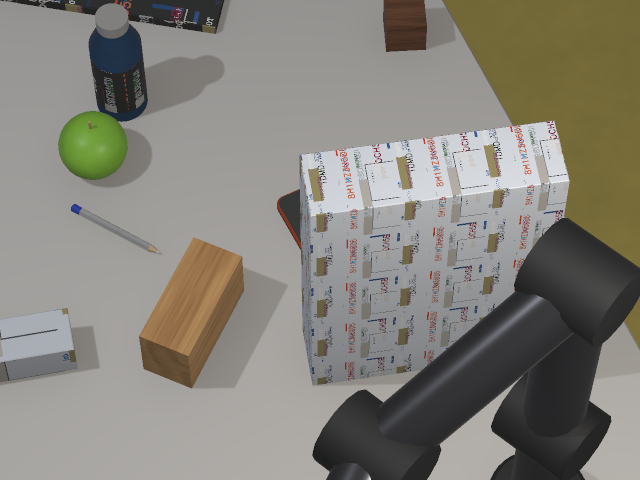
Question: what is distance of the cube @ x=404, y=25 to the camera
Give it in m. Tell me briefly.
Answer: 2.34 metres or so.

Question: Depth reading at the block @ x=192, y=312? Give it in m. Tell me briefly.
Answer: Close to 2.16 metres.

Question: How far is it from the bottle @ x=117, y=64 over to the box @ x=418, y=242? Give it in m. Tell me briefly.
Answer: About 0.40 metres apart.

